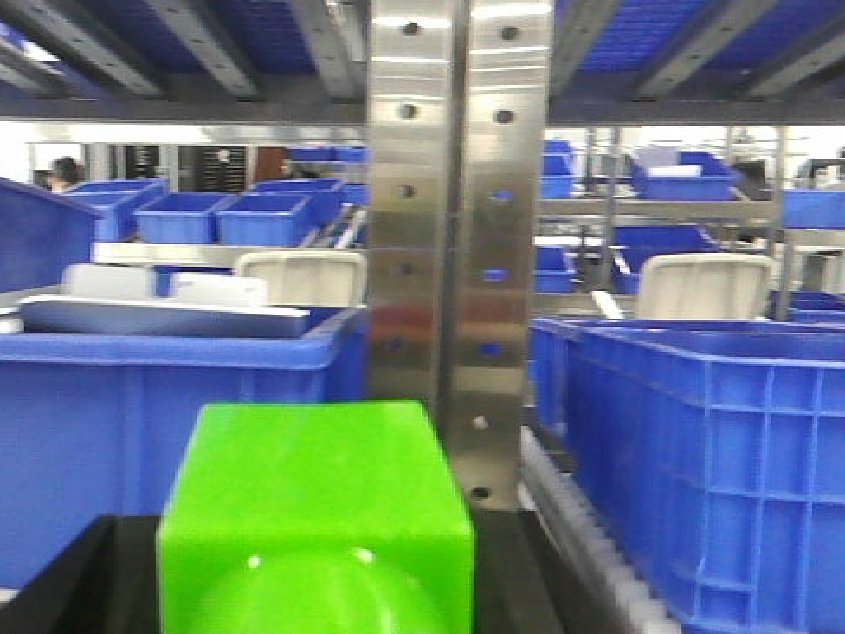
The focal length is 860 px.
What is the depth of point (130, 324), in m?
0.56
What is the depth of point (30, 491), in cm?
49.6
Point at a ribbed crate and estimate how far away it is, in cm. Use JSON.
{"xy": [736, 470], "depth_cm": 48.1}
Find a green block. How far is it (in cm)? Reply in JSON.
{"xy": [317, 598], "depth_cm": 7.9}
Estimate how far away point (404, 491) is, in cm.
9.1
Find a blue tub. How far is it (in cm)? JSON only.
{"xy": [28, 451], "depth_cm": 48.5}
